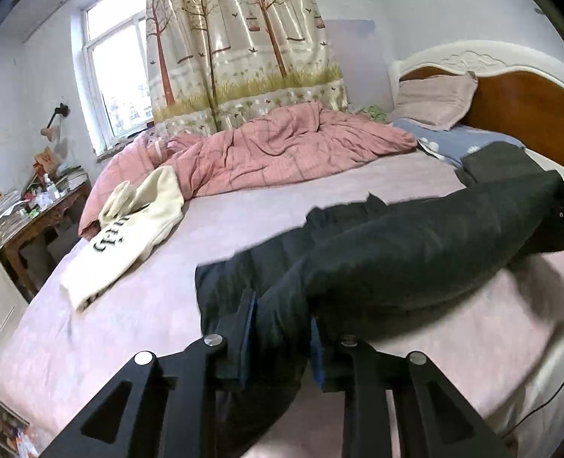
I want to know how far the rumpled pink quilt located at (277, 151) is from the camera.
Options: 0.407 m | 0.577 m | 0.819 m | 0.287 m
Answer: 0.819 m
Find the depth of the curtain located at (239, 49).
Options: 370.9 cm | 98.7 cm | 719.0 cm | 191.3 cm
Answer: 98.7 cm
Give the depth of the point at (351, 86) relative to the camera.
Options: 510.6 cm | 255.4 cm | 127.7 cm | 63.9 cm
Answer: 127.7 cm
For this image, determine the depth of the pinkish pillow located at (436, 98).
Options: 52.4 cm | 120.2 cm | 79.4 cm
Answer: 79.4 cm
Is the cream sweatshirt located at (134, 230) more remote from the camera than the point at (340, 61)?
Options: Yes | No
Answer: No
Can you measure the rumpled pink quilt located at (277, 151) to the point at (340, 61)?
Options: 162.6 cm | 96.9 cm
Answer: 96.9 cm
